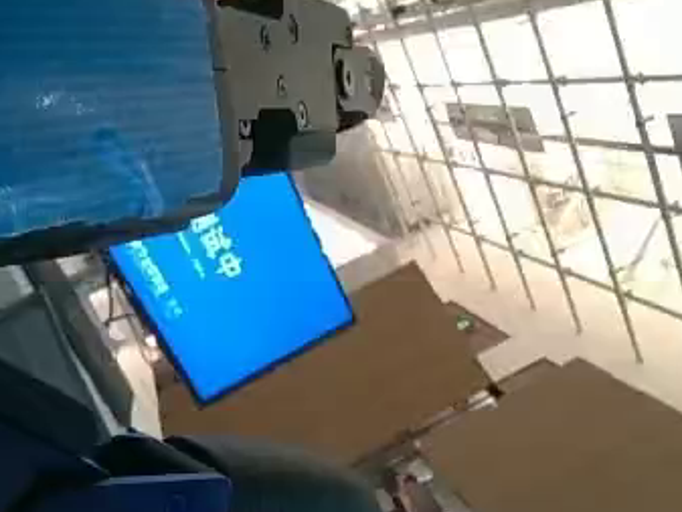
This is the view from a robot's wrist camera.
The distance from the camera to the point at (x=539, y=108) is 14.8 feet.
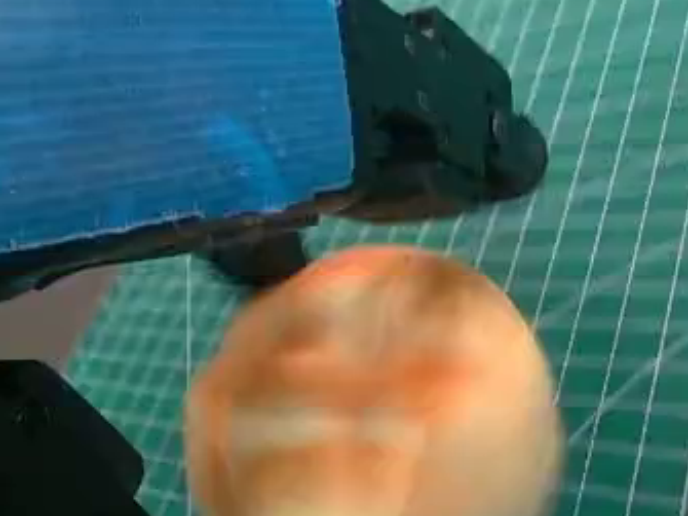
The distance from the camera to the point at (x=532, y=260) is 0.6 feet.
